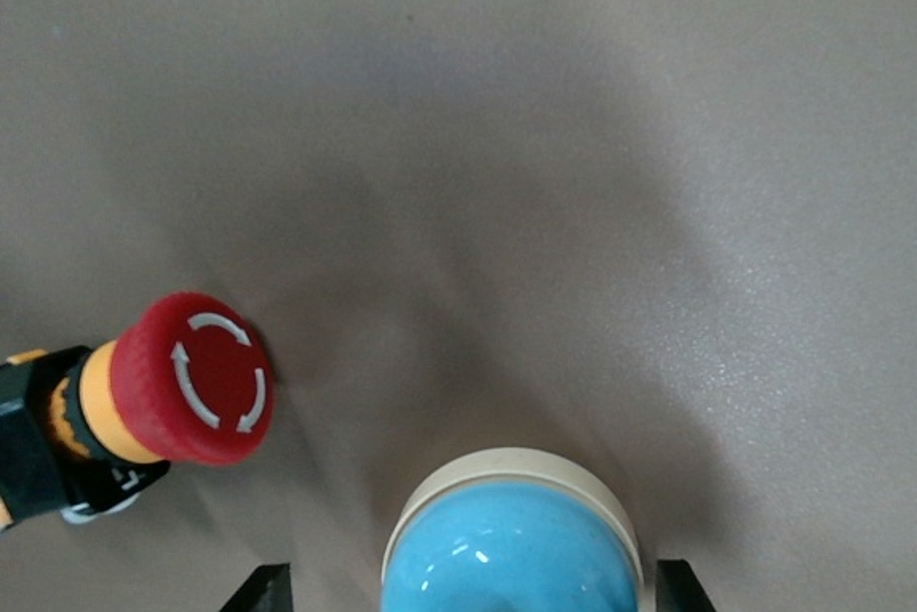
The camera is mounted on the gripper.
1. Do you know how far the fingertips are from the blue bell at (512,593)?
About 1.7 inches
